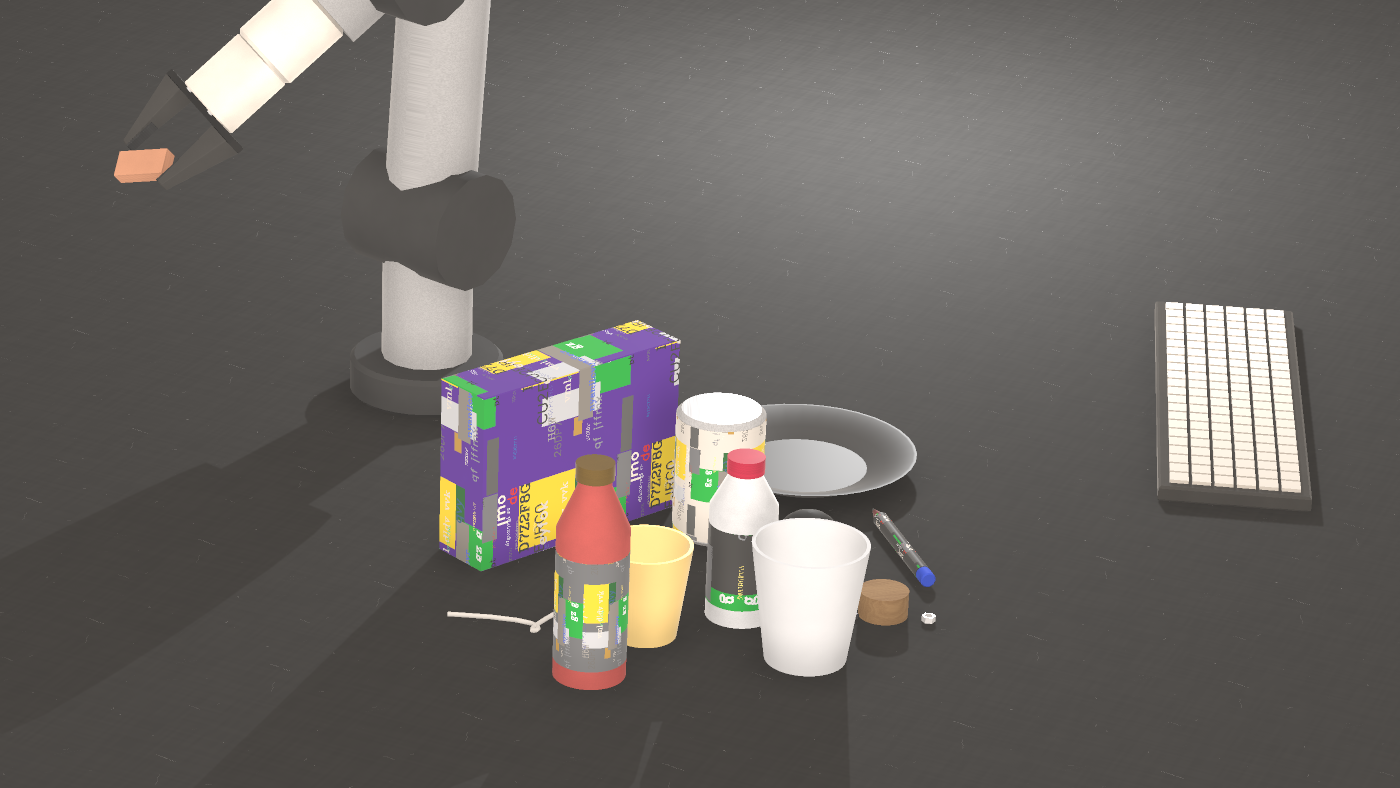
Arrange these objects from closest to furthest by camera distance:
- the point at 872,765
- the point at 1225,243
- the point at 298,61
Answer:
the point at 872,765
the point at 298,61
the point at 1225,243

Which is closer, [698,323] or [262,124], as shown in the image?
[698,323]

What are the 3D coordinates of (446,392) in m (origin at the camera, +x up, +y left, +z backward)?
(0.001, 0.203, -3.133)

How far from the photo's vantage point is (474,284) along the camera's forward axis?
3419 millimetres

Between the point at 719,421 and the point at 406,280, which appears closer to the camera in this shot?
the point at 719,421

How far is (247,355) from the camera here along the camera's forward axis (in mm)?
3552

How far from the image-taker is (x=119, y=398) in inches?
135.86

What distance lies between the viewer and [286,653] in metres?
3.011

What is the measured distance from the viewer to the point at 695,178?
158.74 inches

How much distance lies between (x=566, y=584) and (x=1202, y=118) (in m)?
1.540

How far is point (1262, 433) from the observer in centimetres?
343.6

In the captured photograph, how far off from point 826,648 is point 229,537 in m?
0.526

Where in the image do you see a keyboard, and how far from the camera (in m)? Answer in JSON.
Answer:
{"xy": [1229, 408], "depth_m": 3.493}

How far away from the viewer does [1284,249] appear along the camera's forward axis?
3.909 m

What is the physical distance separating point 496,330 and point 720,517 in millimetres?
634

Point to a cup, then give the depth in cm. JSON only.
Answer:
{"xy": [656, 584], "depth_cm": 301.4}

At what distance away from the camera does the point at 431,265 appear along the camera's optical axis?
11.084ft

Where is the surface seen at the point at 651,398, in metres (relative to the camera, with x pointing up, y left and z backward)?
(-0.004, 0.040, -3.227)

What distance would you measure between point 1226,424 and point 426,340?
2.323 feet
